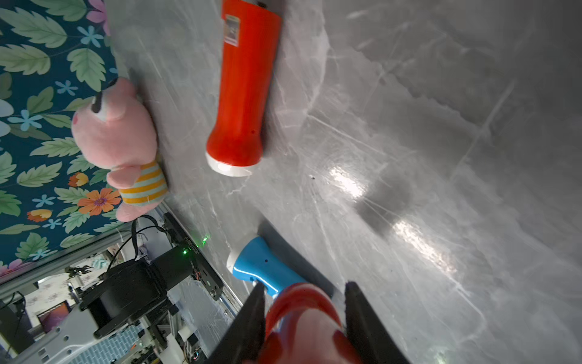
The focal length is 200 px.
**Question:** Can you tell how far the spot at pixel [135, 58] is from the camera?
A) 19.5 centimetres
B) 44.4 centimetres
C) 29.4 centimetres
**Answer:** C

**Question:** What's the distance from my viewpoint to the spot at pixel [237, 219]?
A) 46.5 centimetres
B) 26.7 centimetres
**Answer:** B

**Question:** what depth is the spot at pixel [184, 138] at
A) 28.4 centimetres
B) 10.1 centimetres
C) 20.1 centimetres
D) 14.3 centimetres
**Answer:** A

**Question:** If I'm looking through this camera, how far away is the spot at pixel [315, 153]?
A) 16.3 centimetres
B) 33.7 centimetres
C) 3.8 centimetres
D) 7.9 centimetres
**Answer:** A

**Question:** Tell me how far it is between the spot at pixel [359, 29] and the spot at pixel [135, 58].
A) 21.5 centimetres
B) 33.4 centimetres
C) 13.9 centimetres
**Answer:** B

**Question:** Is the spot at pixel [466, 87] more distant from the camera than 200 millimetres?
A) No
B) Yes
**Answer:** A

